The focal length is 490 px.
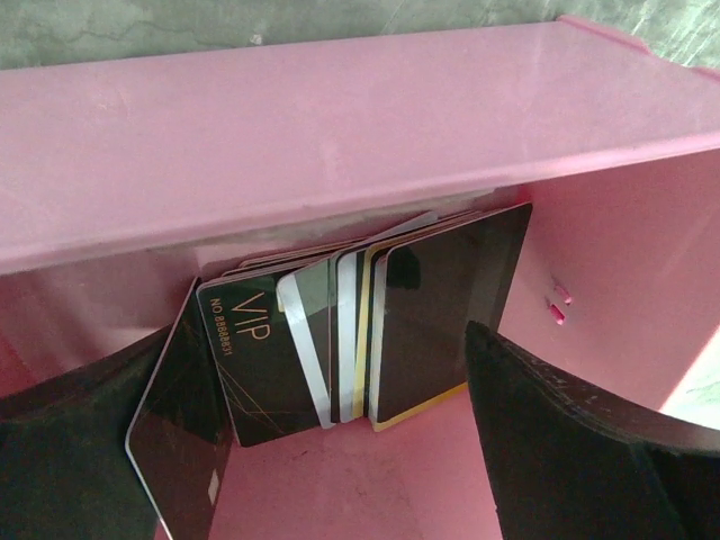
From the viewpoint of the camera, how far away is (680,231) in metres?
0.110

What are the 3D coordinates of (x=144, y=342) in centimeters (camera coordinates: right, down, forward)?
(-5.3, 1.8, 11.8)

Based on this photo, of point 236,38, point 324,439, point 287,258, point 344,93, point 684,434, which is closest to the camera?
point 684,434

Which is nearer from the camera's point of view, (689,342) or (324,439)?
(689,342)

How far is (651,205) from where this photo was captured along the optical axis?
0.114 metres

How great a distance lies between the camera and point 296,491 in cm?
17.1

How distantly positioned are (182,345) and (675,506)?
0.112 m

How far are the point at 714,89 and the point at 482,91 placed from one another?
44mm

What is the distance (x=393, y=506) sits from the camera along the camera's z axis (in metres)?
0.166

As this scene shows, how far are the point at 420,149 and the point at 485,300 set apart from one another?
10.6cm

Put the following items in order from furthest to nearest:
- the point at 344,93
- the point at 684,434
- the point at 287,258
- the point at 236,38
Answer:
the point at 287,258 > the point at 236,38 > the point at 344,93 > the point at 684,434

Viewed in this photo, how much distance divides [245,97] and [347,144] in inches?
1.05

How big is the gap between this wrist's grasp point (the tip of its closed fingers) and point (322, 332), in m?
0.004

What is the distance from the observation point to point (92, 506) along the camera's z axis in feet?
0.280

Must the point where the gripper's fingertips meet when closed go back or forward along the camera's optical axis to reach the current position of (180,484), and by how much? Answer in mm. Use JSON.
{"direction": "back", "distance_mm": 20}

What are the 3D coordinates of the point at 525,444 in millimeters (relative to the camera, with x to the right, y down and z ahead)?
(33, 35, 96)

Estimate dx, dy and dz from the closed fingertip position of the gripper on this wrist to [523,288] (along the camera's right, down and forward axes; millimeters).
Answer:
(64, -12, 15)

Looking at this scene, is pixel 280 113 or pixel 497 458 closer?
pixel 280 113

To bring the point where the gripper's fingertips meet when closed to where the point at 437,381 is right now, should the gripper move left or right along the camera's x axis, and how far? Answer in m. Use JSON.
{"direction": "right", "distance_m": 0.038}

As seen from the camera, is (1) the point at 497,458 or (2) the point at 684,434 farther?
(1) the point at 497,458

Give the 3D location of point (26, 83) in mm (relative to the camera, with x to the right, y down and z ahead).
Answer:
(-64, -36, 92)

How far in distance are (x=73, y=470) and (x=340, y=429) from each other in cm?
11.9

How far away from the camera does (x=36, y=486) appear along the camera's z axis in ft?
0.230

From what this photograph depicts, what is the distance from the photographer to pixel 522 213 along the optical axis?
149mm

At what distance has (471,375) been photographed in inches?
5.44

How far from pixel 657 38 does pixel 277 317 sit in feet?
0.455

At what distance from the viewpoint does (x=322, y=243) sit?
0.142 metres
